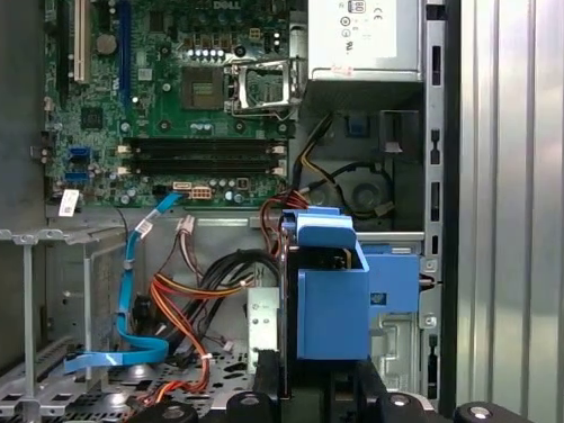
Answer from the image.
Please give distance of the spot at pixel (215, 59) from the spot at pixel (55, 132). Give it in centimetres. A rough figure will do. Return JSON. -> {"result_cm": 17}
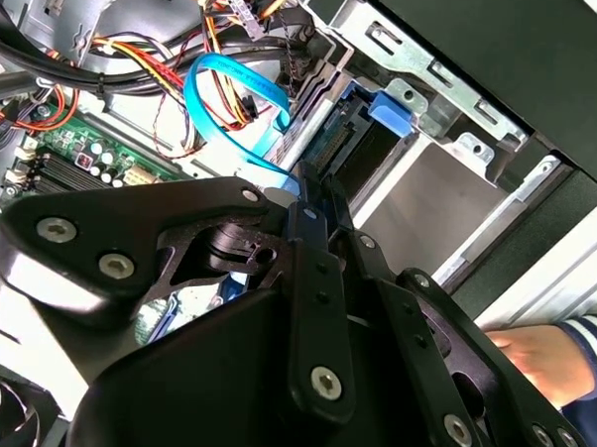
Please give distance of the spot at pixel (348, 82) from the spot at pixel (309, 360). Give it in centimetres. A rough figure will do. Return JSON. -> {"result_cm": 12}
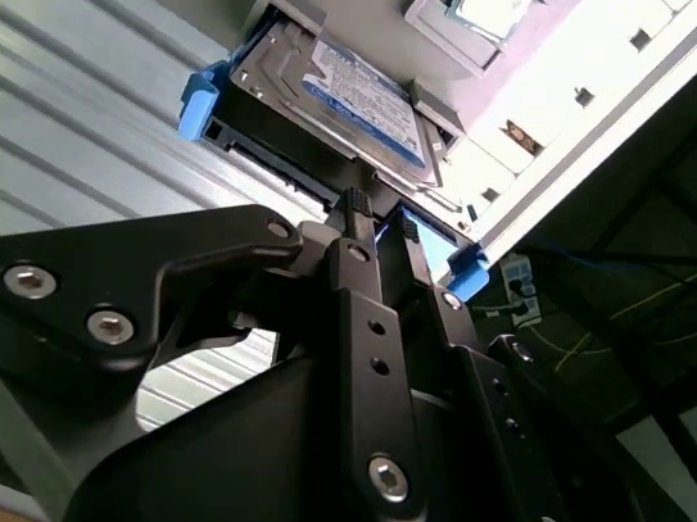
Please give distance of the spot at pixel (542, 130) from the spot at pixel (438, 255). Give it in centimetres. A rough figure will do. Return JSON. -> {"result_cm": 18}
